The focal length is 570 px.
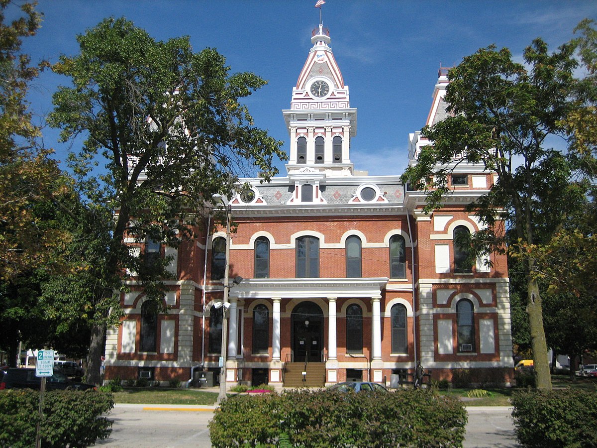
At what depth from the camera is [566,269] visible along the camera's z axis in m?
14.6

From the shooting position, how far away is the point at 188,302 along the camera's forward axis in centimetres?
3269

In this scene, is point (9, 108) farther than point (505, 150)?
No

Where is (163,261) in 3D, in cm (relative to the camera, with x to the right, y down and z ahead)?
(-661, 184, 2798)

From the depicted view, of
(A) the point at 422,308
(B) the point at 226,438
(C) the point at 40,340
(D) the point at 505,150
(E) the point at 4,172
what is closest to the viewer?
(B) the point at 226,438

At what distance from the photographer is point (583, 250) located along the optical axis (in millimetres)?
14516

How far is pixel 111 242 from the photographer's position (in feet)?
84.0

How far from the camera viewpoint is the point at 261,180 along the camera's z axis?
85.2 feet

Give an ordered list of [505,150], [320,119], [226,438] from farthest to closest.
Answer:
[320,119], [505,150], [226,438]

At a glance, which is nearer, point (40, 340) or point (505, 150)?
point (505, 150)

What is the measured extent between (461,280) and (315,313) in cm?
871

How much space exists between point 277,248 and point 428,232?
29.6 ft

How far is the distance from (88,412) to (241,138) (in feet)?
54.4

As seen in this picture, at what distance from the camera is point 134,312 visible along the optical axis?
108ft

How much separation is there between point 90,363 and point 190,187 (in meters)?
9.23

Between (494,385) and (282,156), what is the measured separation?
16.6 meters

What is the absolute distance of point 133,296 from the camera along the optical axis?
3331 cm

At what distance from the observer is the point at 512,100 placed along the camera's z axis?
2372cm

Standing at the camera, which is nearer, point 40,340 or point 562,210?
point 562,210

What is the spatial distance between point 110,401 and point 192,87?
1606cm

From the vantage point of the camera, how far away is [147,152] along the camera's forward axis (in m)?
25.8

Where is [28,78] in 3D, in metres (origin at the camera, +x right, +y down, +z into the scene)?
(-6.99, -3.76, 14.81)

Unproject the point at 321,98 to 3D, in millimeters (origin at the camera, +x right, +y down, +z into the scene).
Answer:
(2065, -11212, 51031)
